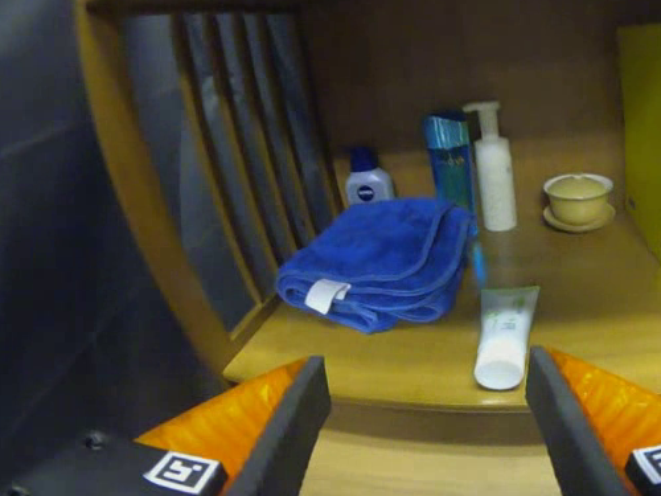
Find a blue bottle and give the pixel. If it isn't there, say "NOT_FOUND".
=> <447, 158>
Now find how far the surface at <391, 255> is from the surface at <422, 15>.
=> That's roughly 0.379 meters.
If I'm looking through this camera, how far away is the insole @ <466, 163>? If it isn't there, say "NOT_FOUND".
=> NOT_FOUND
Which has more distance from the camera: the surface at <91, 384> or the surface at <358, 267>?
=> My answer is the surface at <91, 384>.
